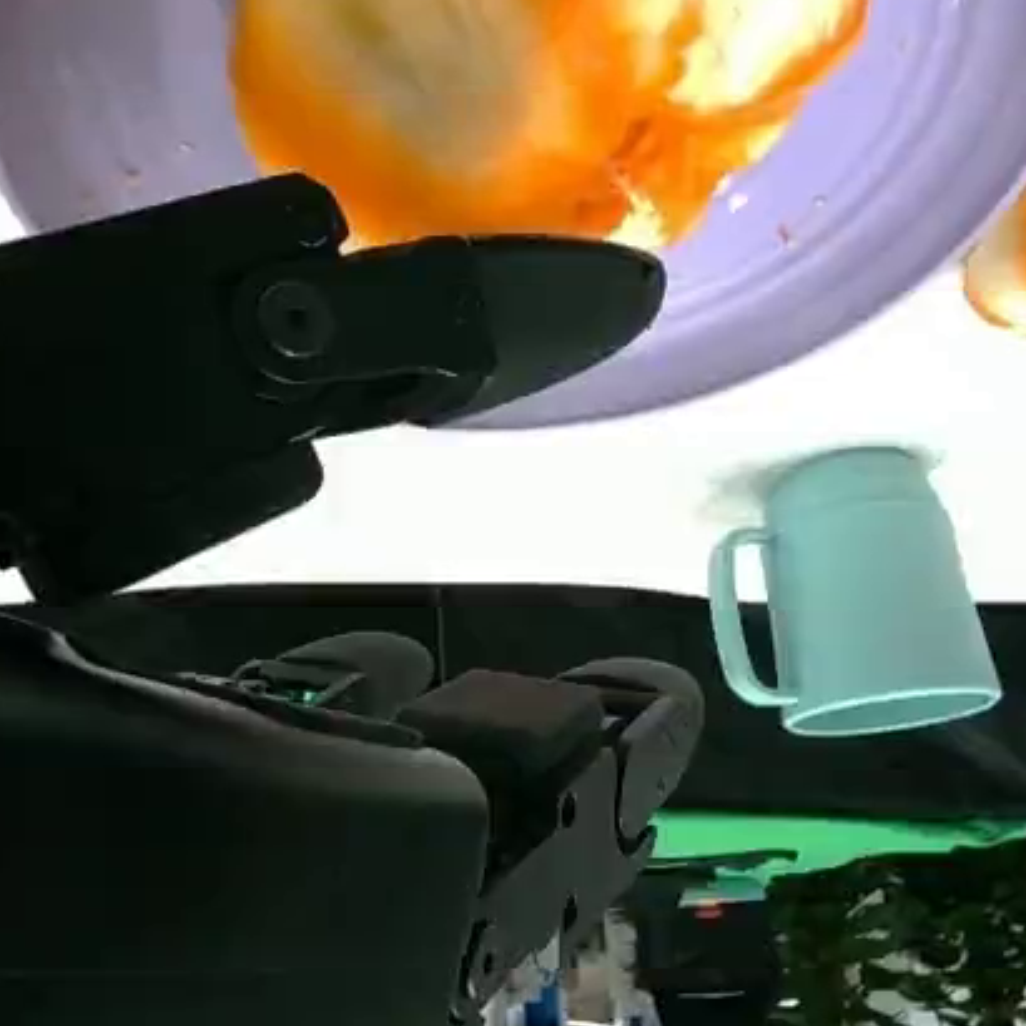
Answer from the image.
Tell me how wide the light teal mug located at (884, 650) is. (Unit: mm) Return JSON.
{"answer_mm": 93}
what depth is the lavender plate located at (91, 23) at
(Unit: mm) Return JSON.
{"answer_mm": 165}
